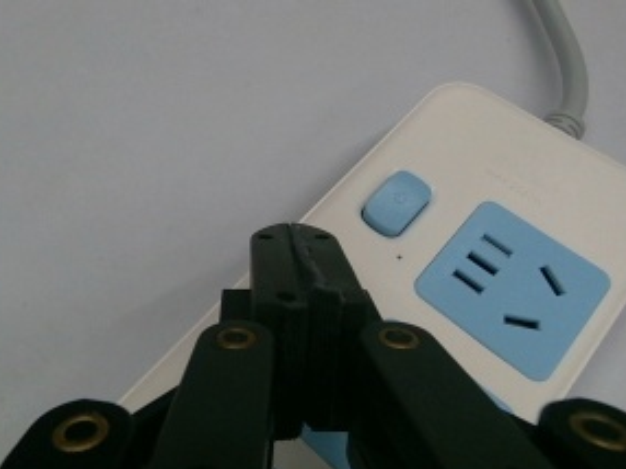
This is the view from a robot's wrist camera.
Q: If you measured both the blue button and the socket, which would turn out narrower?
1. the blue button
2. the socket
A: 1
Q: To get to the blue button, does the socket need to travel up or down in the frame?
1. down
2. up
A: 2
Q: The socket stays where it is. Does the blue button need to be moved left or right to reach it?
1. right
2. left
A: 1
